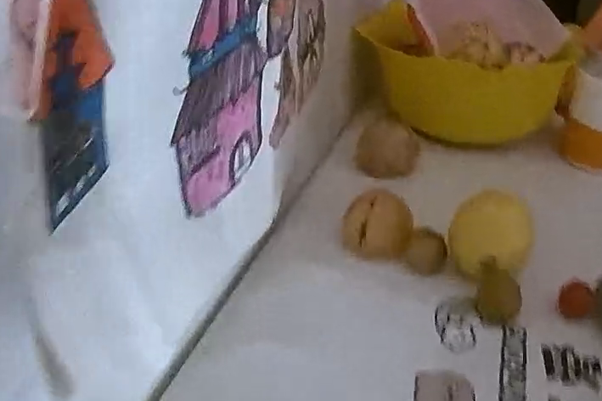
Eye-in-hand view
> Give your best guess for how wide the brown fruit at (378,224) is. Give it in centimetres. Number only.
4.5
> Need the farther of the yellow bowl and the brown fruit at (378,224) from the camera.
yellow bowl
